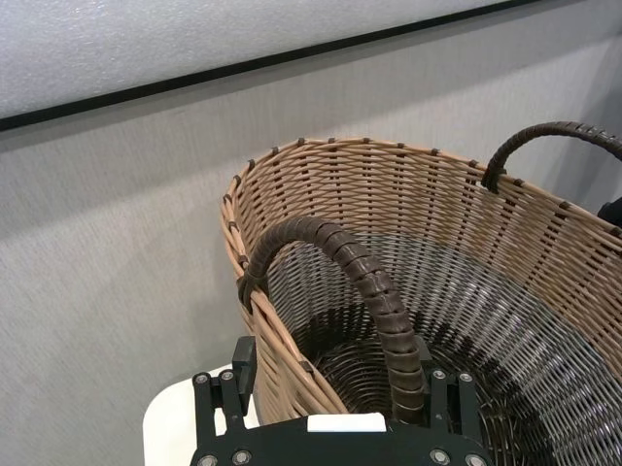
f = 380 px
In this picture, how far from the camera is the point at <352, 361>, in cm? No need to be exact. 51 centimetres
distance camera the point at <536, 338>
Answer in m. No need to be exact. 0.39 metres
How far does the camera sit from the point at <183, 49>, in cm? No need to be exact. 39 centimetres
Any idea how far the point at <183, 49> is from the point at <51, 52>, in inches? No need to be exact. 5 inches
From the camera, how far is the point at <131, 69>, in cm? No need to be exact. 38 centimetres
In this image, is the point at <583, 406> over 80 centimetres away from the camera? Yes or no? no
